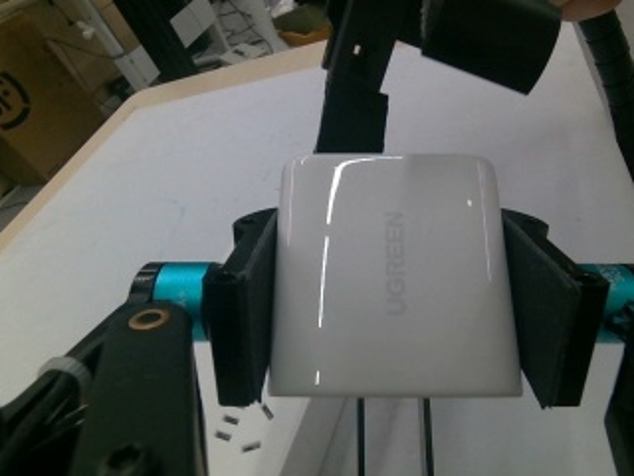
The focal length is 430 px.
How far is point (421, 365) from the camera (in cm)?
7.3
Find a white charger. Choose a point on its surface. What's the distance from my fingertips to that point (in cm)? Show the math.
Where the fingertips would meet: at (383, 266), depth: about 11.4 cm
White charger: at (395, 328), depth: about 7.4 cm
Forward = object depth - fingertip depth = 7.4 - 11.4 = -4.0 cm
Right of the fingertips: about -0.1 cm
Down from the fingertips: about 0.8 cm
Distance = sqrt(forward^2 + right^2 + down^2) = sqrt((-4.0)^2 + (-0.1)^2 + 0.8^2) = 4.1 cm
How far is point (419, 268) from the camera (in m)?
0.076
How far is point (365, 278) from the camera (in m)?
0.076
